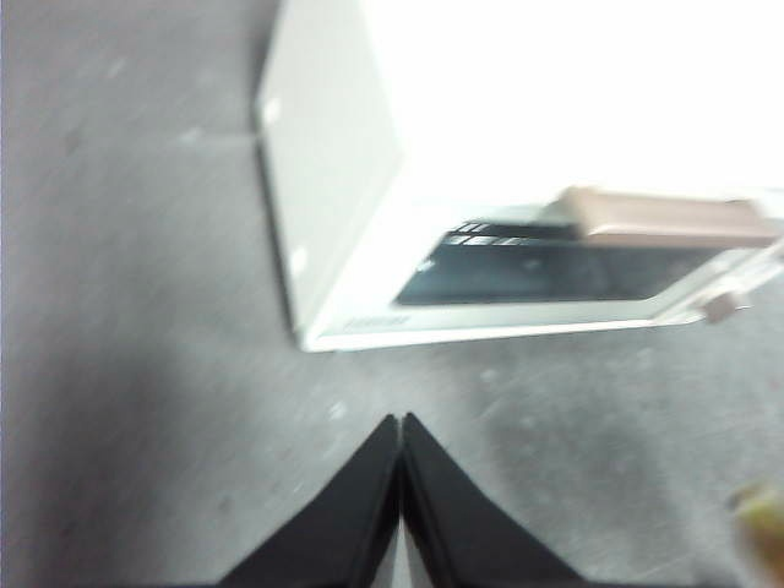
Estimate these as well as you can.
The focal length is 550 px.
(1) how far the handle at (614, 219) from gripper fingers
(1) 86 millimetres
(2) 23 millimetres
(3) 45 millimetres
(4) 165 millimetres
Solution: (4) 165 millimetres
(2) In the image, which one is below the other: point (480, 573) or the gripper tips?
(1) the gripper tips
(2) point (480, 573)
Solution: (2) point (480, 573)
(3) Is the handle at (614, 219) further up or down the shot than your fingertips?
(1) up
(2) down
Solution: (1) up
